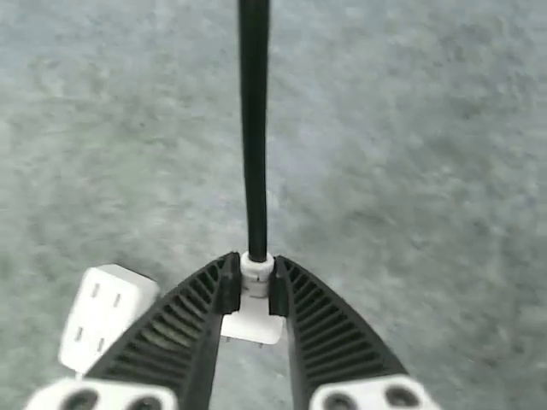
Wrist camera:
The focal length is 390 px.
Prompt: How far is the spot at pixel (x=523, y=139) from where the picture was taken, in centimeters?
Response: 19

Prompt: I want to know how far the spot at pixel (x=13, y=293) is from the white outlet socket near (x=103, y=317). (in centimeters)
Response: 7

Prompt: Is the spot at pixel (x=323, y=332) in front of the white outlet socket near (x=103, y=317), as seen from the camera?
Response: Yes

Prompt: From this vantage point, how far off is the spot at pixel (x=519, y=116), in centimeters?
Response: 19

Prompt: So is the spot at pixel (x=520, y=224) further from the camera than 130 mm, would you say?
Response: Yes

